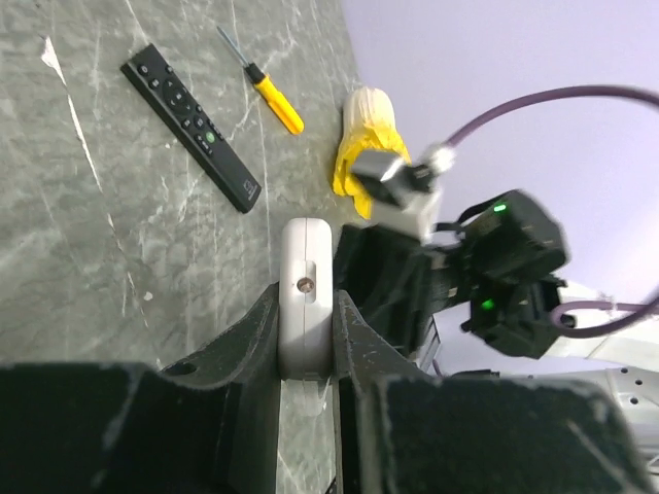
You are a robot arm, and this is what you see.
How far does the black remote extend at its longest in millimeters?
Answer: It's 149 mm long.
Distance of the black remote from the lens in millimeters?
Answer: The black remote sits about 296 mm away.
